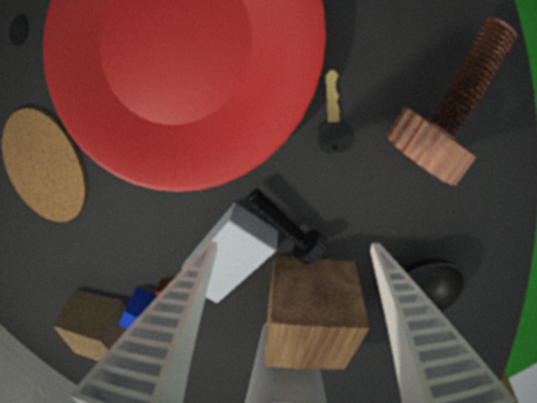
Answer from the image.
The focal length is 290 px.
Find the left/right offset of the cup seen at (284, 391) relative to the tips of the gripper. In cm, please.
Answer:
0.8 cm left.
Which way should you move, and how far in each direction, so you point directly at the bolt seen at (455, 105)?
A) 8.3 cm left, 6.0 cm up
B) 8.3 cm right, 6.0 cm down
C) 8.3 cm left, 6.0 cm down
D) 8.3 cm right, 6.0 cm up
Answer:
D) 8.3 cm right, 6.0 cm up
Relative move from jaws to the box seen at (236, 249)?
A) 3.8 cm right, 3.9 cm up, 4.2 cm forward
B) 3.8 cm left, 3.9 cm up, 4.2 cm forward
C) 3.8 cm left, 3.9 cm down, 4.2 cm forward
D) 3.8 cm right, 3.9 cm down, 4.2 cm forward
Answer:
C) 3.8 cm left, 3.9 cm down, 4.2 cm forward
How far off are the gripper fingertips from the bolt seen at (305, 244)?
A) 3.2 cm
B) 6.3 cm
Answer:
B) 6.3 cm
